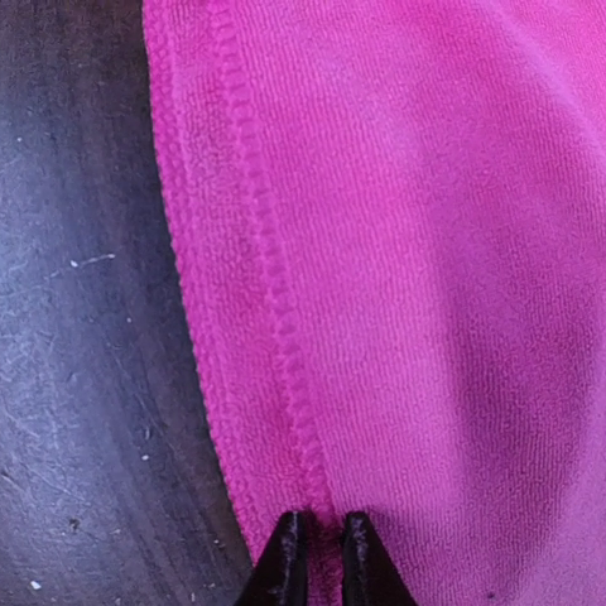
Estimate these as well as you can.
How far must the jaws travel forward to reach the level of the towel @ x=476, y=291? About 29 mm
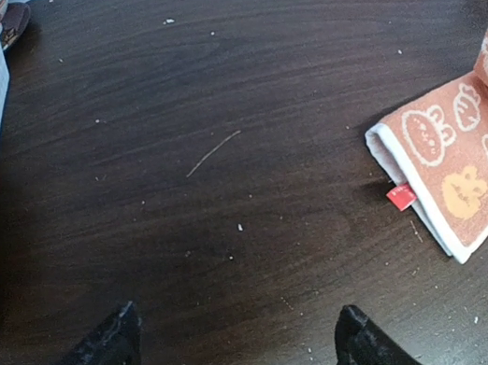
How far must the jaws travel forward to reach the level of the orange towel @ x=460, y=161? About 139 mm
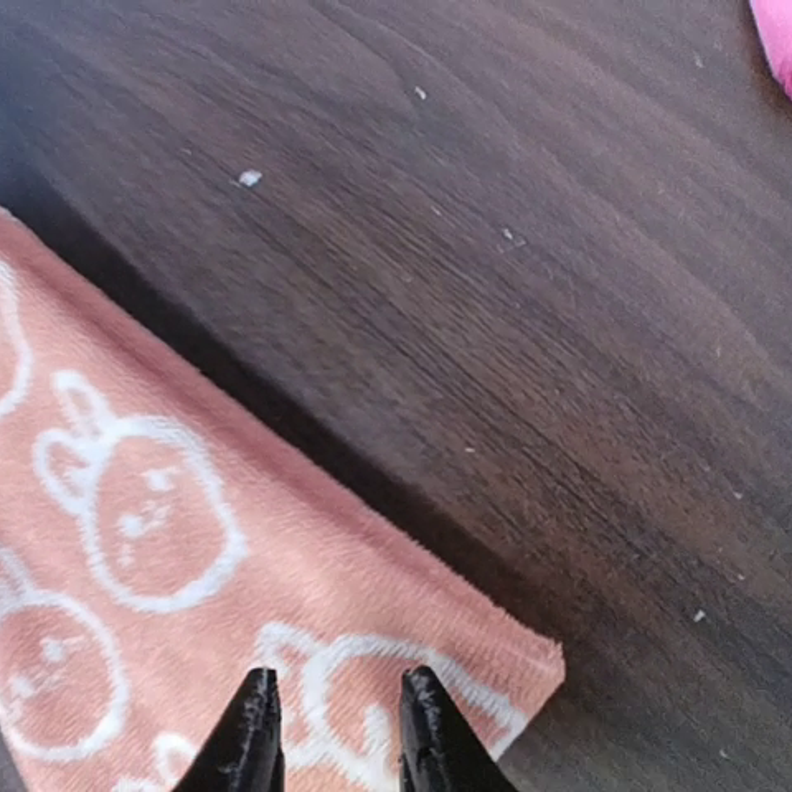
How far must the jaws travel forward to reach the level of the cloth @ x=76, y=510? About 46 mm
